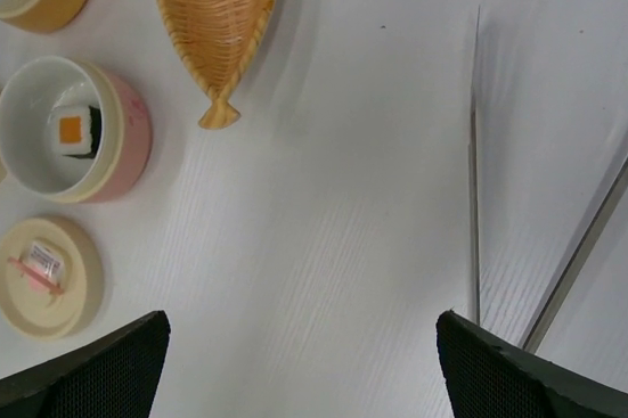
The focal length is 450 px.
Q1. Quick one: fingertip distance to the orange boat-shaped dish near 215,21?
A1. Something like 29.9 centimetres.

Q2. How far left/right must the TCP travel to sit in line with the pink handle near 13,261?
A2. 26.8 centimetres left or so.

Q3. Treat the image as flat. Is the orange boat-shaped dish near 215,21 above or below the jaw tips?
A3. In the image, the orange boat-shaped dish near 215,21 is above the jaw tips.

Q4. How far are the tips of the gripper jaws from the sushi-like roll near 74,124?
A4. It's 31.4 centimetres.

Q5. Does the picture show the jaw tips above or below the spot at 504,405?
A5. The jaw tips appear above the spot at 504,405 in the picture.

